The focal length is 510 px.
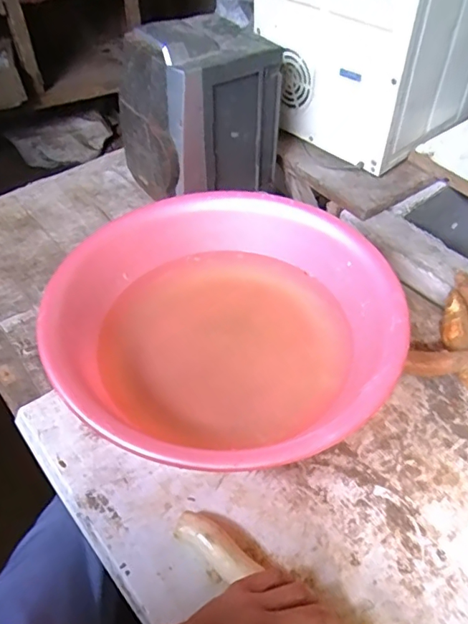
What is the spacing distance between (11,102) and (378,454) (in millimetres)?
1862

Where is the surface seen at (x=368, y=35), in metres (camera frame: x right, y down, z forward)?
(0.203, -0.416, 0.784)

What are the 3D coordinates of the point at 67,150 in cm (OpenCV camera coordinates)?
(-69.0, -66.7, 211.5)

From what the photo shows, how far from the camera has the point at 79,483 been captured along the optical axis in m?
0.560

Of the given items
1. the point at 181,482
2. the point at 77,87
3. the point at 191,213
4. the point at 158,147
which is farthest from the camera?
the point at 77,87

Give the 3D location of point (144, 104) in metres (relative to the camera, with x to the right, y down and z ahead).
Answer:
(-0.139, -0.319, 0.793)

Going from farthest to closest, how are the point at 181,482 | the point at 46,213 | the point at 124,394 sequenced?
the point at 46,213
the point at 124,394
the point at 181,482

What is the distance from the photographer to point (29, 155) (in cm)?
210.7

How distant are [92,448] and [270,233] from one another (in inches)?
14.93

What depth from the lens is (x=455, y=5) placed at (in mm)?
772

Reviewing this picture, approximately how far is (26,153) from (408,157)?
168.8 cm

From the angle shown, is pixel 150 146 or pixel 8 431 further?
pixel 8 431

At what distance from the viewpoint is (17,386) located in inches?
25.62

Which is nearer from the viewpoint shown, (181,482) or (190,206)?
(181,482)

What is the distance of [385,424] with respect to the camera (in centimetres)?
60.9

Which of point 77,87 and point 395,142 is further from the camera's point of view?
point 77,87

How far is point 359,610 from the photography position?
1.547ft

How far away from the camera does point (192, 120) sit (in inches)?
30.50

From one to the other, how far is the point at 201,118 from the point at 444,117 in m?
0.481

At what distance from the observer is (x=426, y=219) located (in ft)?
3.140

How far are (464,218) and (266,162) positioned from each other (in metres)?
0.432

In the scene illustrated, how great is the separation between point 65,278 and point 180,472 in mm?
286

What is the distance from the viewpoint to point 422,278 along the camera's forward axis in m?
0.786
